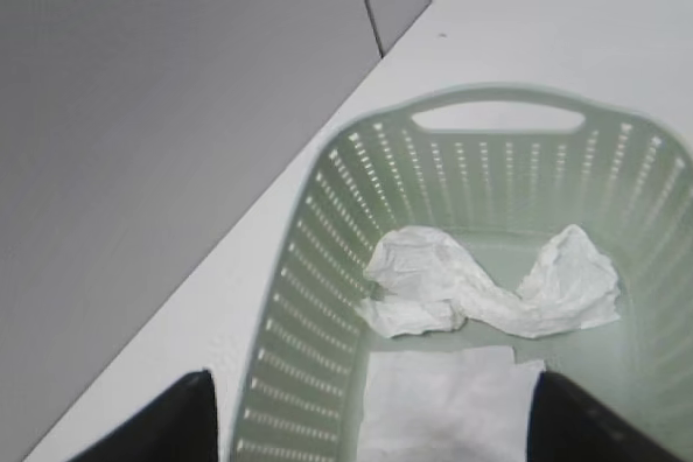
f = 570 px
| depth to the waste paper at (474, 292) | 29 cm. |
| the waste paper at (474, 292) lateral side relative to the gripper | Right. |
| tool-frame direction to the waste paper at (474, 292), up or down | Down. |
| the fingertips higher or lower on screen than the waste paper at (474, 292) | Lower. |
